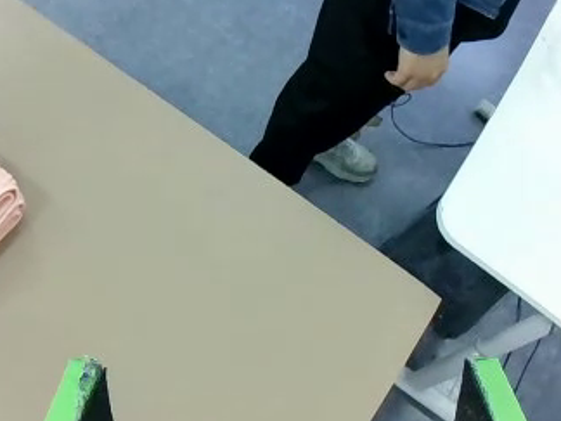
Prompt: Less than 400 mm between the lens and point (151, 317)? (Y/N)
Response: N.

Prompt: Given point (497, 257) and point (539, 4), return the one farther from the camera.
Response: point (539, 4)

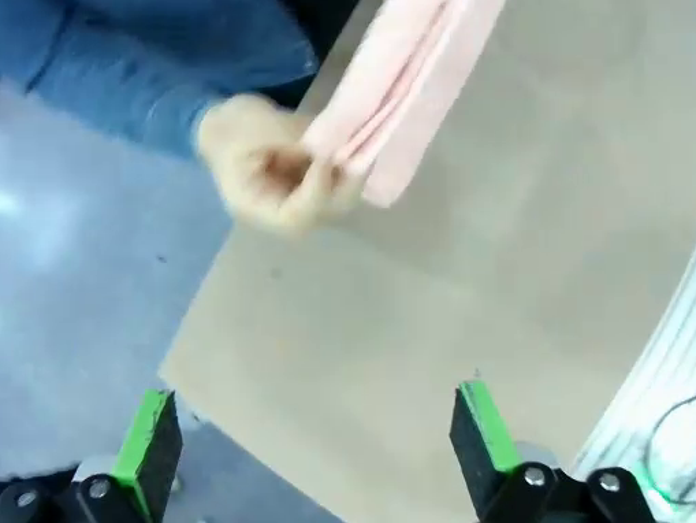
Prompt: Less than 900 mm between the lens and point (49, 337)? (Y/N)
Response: N.

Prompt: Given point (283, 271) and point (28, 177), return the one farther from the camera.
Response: point (28, 177)

